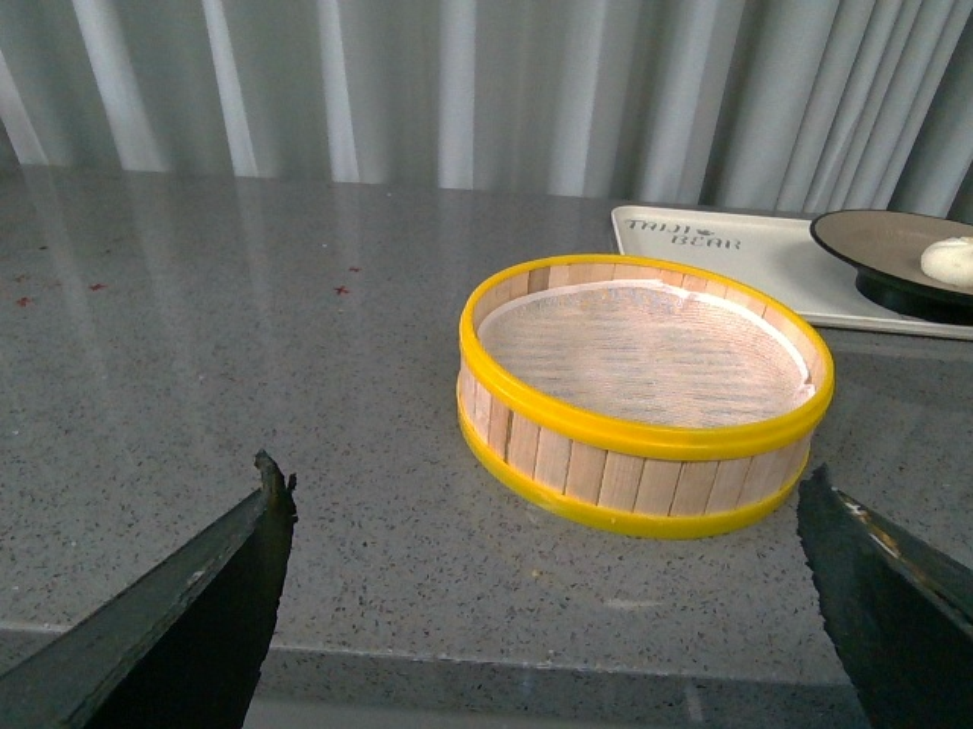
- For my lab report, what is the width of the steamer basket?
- 7.2 inches.
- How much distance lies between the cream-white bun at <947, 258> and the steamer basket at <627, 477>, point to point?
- 16.7 inches.
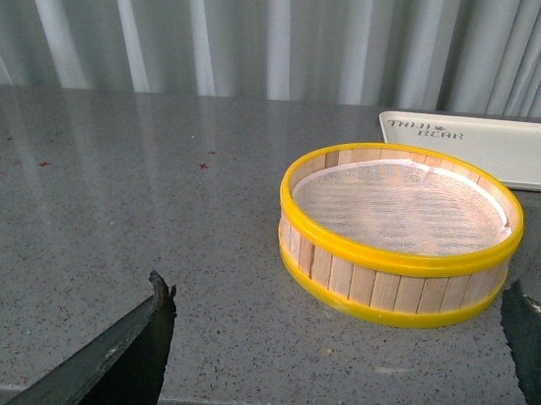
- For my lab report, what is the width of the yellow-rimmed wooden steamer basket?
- 7.2 inches.
